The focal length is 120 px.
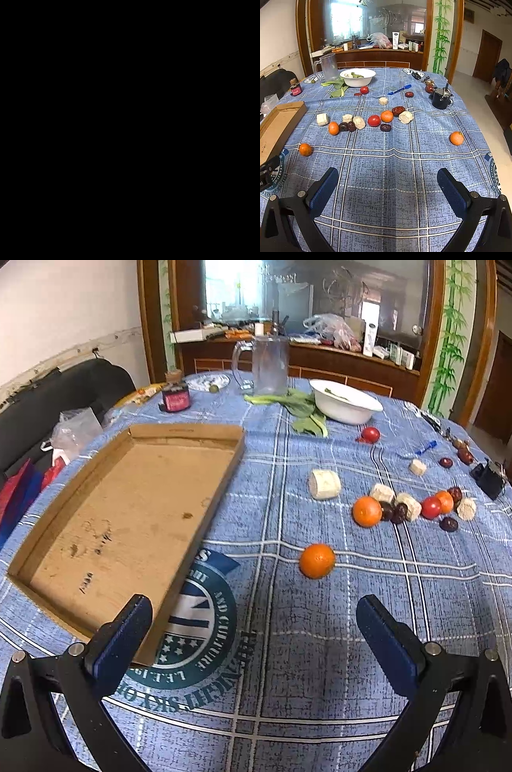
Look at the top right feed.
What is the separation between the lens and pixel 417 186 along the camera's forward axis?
194mm

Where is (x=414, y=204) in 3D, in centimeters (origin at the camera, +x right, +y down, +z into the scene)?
(5.0, 13.4, 16.9)

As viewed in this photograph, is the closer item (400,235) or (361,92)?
(400,235)

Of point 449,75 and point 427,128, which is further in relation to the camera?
point 449,75

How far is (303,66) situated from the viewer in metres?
1.168

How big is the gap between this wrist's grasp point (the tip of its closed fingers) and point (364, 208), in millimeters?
108

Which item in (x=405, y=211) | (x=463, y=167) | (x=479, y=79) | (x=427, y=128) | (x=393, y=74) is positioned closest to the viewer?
(x=405, y=211)

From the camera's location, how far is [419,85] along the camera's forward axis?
1.580ft

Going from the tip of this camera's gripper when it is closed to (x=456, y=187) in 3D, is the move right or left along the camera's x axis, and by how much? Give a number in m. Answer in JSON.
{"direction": "right", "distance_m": 0.048}

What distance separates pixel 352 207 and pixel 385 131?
18.7cm

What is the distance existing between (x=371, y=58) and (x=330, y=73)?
560 millimetres

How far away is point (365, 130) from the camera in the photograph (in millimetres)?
299

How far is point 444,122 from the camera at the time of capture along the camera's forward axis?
32.3cm

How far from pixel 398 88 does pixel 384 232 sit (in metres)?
0.463

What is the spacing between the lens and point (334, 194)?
7.04 inches

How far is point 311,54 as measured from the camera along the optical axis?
0.960m

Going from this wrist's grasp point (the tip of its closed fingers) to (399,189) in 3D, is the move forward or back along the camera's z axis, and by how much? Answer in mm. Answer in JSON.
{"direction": "forward", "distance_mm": 65}

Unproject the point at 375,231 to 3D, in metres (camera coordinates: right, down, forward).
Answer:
(-0.018, 0.167, 0.132)

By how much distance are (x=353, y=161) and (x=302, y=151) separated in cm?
12.7

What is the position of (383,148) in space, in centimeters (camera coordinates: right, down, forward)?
(-0.6, 4.8, 25.9)

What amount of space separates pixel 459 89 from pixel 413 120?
2.612 metres

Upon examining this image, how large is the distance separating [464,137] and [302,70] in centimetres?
192.9

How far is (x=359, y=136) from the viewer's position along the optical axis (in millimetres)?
285

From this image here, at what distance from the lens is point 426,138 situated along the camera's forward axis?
277mm

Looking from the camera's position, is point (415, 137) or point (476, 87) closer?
point (415, 137)

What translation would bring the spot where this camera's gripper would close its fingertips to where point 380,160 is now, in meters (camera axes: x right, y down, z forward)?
(-0.014, 0.026, 0.110)

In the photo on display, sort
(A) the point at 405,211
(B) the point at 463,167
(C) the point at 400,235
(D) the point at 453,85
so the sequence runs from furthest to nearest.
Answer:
(D) the point at 453,85
(B) the point at 463,167
(A) the point at 405,211
(C) the point at 400,235
